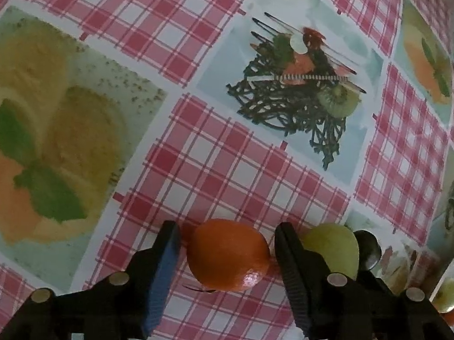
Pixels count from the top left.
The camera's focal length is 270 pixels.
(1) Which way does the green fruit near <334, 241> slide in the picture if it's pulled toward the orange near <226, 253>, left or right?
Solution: Left
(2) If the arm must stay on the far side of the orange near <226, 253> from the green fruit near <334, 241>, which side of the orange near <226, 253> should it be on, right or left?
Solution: Left
